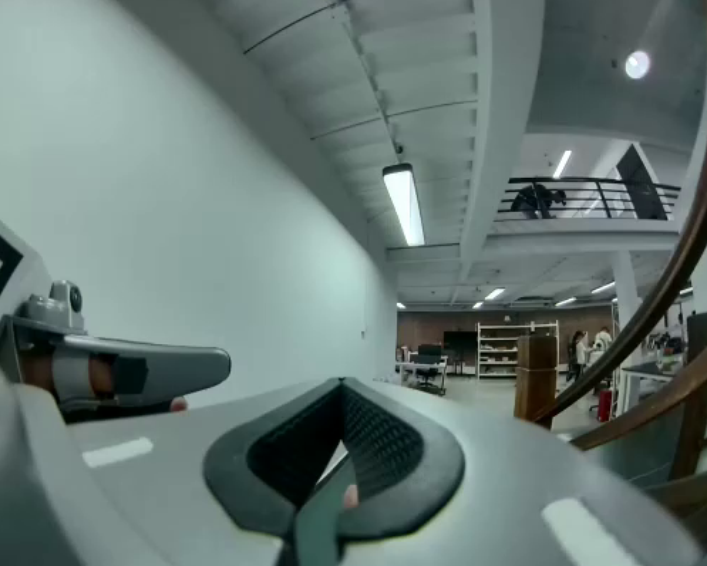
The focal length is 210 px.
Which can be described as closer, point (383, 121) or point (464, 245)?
point (383, 121)

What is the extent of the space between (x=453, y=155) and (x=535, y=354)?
134.8cm

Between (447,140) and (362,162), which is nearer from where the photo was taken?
(447,140)

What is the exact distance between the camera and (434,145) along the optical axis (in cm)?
126.6

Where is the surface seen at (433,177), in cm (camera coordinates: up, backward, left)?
(85.7, -158.4, -65.4)

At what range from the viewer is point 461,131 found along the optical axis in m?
1.11

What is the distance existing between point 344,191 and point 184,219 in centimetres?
144.9

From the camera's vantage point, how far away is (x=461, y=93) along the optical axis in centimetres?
85.5

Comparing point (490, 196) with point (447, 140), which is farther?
point (490, 196)

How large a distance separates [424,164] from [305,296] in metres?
1.29

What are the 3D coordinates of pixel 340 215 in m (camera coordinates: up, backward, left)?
(0.558, -1.714, 0.103)

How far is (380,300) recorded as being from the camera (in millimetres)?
2778

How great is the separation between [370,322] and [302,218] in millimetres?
1496

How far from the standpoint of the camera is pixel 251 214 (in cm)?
85.7

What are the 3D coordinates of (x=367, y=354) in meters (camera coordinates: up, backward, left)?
(-0.786, -2.287, -0.158)

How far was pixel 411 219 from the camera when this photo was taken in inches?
64.83

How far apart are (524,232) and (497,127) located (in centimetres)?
198.6

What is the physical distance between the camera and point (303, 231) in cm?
123.6

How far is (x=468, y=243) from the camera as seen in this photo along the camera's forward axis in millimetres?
2256

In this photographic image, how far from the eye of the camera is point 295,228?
1.16 metres

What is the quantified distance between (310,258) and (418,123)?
1.08m

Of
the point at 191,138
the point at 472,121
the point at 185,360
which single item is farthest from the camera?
the point at 472,121

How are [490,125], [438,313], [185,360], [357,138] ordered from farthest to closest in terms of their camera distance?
[438,313]
[357,138]
[490,125]
[185,360]
